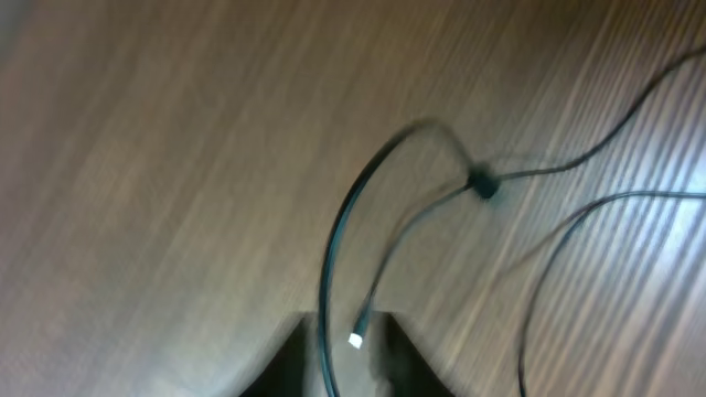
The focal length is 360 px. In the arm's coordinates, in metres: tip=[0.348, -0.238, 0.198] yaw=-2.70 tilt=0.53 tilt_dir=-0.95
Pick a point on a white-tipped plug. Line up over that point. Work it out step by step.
White-tipped plug: pixel (357, 339)
Going straight down, the gripper lands at: (376, 261)
Offset right in the image: about -0.014 m
Offset up in the image: about -0.065 m
Image right, in the arm's axes = (cos(yaw), sin(yaw)) = (cos(-2.70), sin(-2.70)) = (-0.904, -0.427)
Image up, in the arm's axes = (-sin(yaw), cos(yaw)) = (0.427, -0.904)
Move = offset right * image right + offset up * image up = -0.014 * (-0.904, -0.427) + (-0.065) * (0.427, -0.904) = (-0.015, 0.065) m
Goal = tip + move = (0.348, -0.238) + (-0.015, 0.065) = (0.333, -0.173) m
Distance to move = sqrt((-0.015)^2 + 0.065^2) = 0.067 m
Lined up before the move (within 0.02 m)? 0.067 >= 0.02, so no
